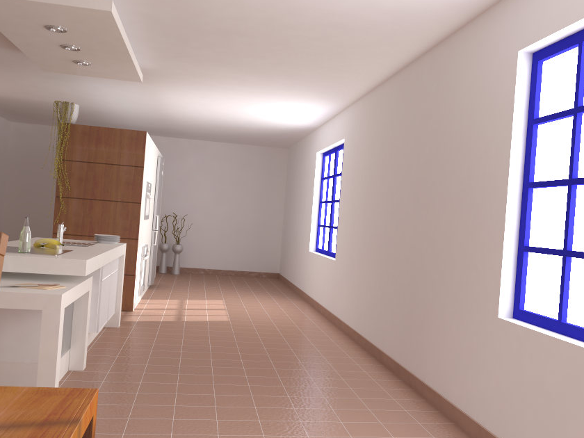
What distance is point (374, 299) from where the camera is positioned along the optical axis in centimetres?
554

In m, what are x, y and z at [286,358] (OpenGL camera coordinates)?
(-0.05, -1.15, -5.10)

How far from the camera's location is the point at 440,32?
417 centimetres

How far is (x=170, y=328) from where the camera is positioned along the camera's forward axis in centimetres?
604

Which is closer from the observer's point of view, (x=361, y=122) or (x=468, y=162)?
(x=468, y=162)

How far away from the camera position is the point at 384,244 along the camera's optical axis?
5357 mm

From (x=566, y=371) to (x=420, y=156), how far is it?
2.30 metres

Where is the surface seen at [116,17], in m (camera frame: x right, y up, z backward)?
(-1.15, 1.32, -4.09)

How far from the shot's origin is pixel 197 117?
8812 mm

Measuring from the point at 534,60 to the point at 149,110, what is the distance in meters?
6.30

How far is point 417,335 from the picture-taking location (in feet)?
14.5

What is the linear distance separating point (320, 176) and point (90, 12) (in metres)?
5.29

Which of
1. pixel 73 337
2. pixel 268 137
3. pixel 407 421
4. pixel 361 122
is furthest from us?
pixel 268 137

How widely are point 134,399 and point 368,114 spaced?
3.71 m

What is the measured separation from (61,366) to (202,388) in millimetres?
918

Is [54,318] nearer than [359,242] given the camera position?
Yes

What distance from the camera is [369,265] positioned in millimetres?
5778

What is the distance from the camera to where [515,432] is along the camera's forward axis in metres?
3.01

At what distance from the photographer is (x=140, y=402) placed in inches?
144

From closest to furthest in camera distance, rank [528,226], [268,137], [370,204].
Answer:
[528,226], [370,204], [268,137]

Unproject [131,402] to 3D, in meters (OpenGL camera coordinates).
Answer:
(-0.95, -1.08, -3.67)

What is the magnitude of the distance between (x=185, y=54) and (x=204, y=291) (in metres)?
4.46

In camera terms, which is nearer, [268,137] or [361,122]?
[361,122]
